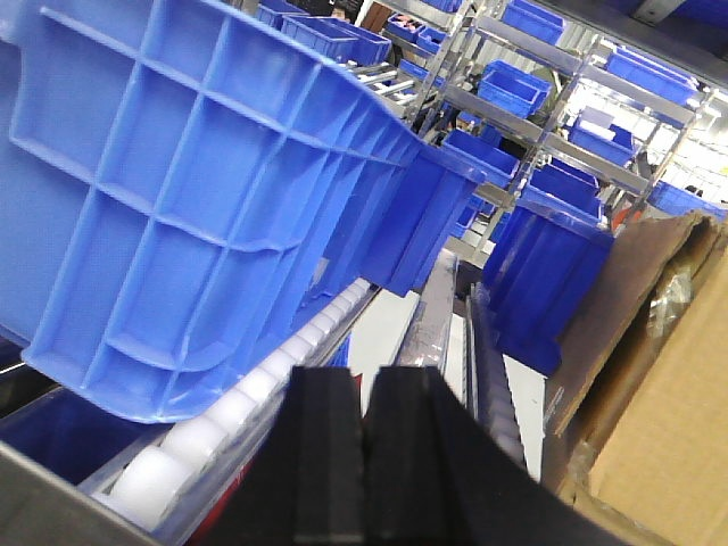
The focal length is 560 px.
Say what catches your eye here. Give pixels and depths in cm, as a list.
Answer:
- tilted blue plastic crate (193,205): 20.7 cm

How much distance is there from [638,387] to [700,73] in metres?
0.70

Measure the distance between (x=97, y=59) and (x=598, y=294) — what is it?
1.414 feet

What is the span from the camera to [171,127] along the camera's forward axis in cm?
20.1

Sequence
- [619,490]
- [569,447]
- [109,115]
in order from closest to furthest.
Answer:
[109,115] → [619,490] → [569,447]

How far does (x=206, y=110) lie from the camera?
7.75 inches

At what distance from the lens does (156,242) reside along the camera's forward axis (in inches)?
8.23

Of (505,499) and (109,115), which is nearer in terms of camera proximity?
(505,499)

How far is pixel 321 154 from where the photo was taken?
0.23 m

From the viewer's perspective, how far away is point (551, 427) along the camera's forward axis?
38.4cm

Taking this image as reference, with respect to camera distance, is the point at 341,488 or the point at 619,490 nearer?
the point at 341,488

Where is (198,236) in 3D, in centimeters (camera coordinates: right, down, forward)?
(-6.1, -0.6, 20.6)

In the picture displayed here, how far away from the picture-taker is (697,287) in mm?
279

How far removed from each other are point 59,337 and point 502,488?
20.6cm

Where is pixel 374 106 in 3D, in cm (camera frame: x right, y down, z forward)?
(0.4, -6.8, 26.0)

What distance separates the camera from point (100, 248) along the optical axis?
0.701 feet

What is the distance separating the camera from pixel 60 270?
212 mm
